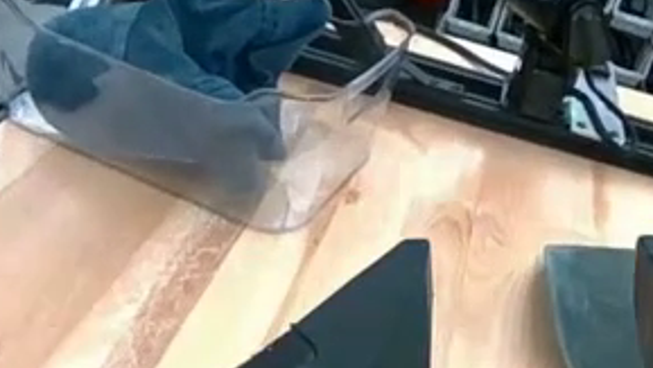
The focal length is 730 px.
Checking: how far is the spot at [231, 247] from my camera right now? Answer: 18 inches
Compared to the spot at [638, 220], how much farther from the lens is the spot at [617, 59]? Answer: 66 inches
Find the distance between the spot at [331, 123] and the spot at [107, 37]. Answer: 6 inches
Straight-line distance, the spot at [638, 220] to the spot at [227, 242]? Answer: 12 inches
